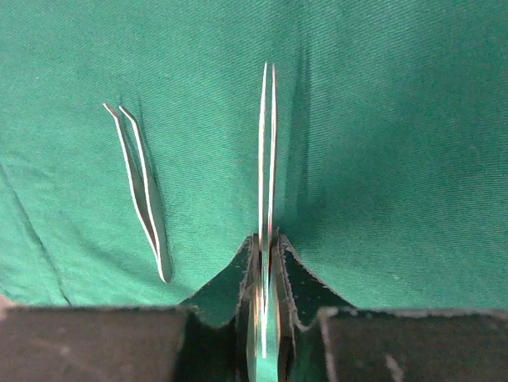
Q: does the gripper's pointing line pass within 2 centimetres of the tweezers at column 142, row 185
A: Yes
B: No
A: B
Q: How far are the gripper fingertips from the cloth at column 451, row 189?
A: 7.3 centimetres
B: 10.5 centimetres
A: A
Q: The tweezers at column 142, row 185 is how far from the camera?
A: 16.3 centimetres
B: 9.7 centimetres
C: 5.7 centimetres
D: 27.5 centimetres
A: A
